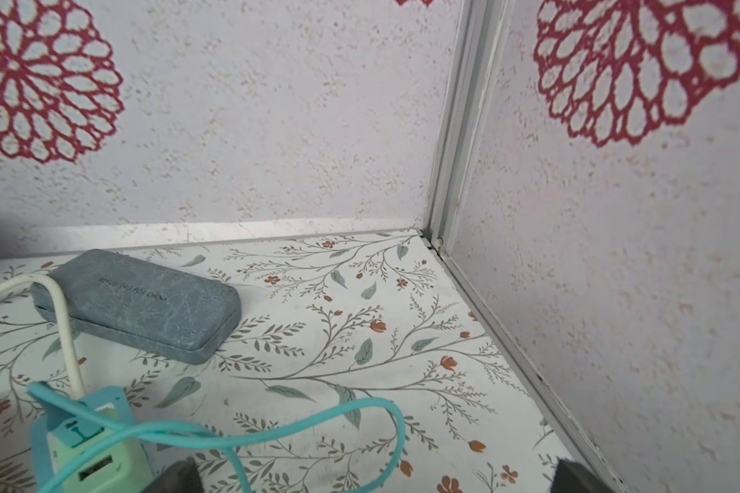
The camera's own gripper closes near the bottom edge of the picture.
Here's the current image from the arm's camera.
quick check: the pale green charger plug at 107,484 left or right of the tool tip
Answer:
left
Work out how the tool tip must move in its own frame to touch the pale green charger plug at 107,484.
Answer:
0.119 m to the left, 0.059 m down and 0.041 m forward
